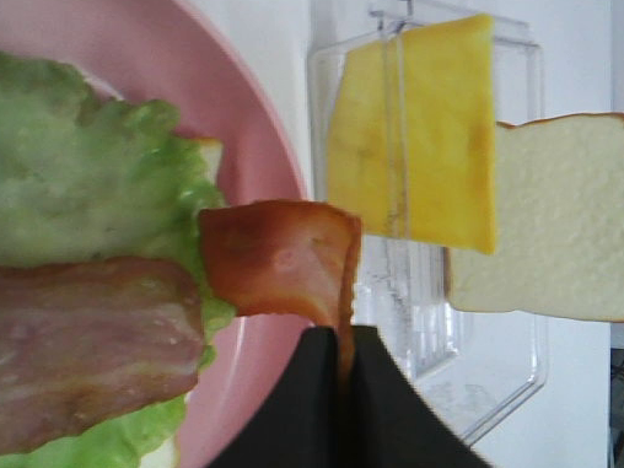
Q1. Which one's nearer, the surface at [329, 398] or the surface at [41, 53]? Use a full sentence.
A1. Of the surface at [329, 398] and the surface at [41, 53], the shallower in depth is the surface at [329, 398].

Q2. Between the surface at [120, 211] and the surface at [125, 372], how far is it? Use a full sentence.
A2. The vector from the surface at [125, 372] to the surface at [120, 211] has a length of 0.043 m.

Q3. i need the depth for the surface at [125, 372]
Use a full sentence.
A3. The surface at [125, 372] appears at a camera distance of 0.167 m.

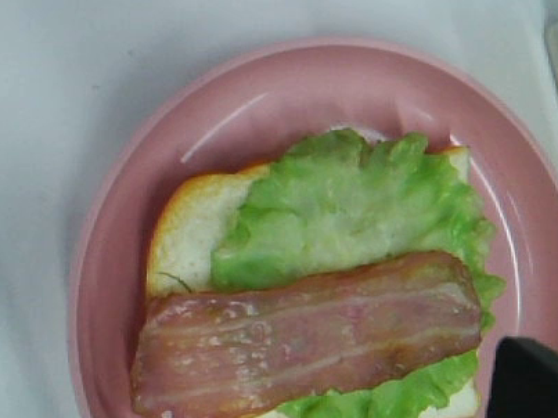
Q4. Which one's nearer, the surface at [345, 337] or the surface at [549, 265]? Use a full sentence.
A4. Of the surface at [345, 337] and the surface at [549, 265], the shallower in depth is the surface at [345, 337].

Q5. Between the surface at [345, 337] and the surface at [284, 116], how far is it? Use a full sentence.
A5. The vector from the surface at [284, 116] to the surface at [345, 337] has a length of 0.089 m.

Q6. i need the depth for the surface at [284, 116]
Use a full sentence.
A6. The surface at [284, 116] appears at a camera distance of 0.272 m.

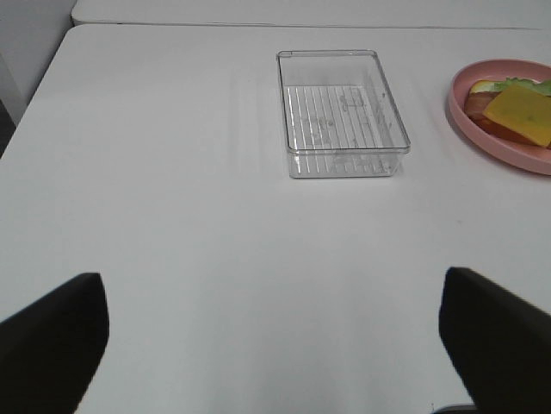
Q7. Which one's nearer, the surface at [281, 168] or the surface at [133, 56]? Use a full sentence.
A7. Of the surface at [281, 168] and the surface at [133, 56], the shallower in depth is the surface at [281, 168].

Q8. Between the surface at [493, 20] and the surface at [66, 215], how far is it? Use a full sentence.
A8. The vector from the surface at [66, 215] to the surface at [493, 20] has a length of 0.732 m.

Q9. i need the depth for the surface at [493, 20]
Use a full sentence.
A9. The surface at [493, 20] appears at a camera distance of 0.736 m.

